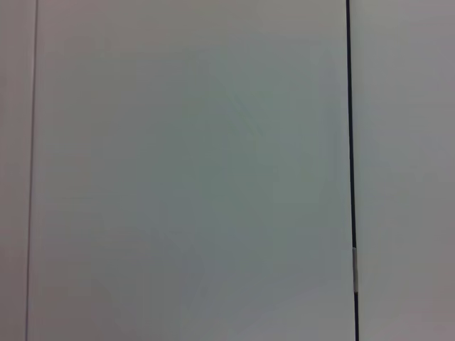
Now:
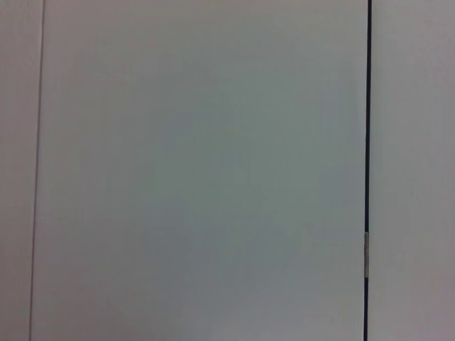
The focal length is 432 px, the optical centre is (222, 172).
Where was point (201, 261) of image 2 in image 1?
[195, 280]
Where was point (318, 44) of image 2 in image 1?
[301, 68]
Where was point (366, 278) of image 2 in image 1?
[356, 292]
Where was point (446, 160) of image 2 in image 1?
[427, 175]
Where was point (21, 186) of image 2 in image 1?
[16, 211]
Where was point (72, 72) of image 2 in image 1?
[65, 99]
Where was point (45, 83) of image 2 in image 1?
[39, 110]
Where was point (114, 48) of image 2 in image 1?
[106, 75]
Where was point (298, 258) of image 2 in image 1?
[290, 274]
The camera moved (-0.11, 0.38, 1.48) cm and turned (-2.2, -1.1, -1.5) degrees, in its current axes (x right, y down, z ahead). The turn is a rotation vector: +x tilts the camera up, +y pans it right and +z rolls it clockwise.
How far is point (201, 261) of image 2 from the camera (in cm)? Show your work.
Same point in image 1: (195, 280)
Lens distortion: small
Corrected for the turn = (195, 280) rotated by (2.2, 1.1, 1.5) degrees = (201, 262)
Disparity in y = 262 - 261 = 1 px, too small to triangulate
Depth ≈ 49.2 cm
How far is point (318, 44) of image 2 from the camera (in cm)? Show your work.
Same point in image 1: (301, 68)
Lens distortion: small
Corrected for the turn = (301, 68) rotated by (2.2, 1.1, 1.5) degrees = (313, 52)
Disparity in y = 52 - 44 = 8 px, too small to triangulate
Depth ≈ 44.8 cm
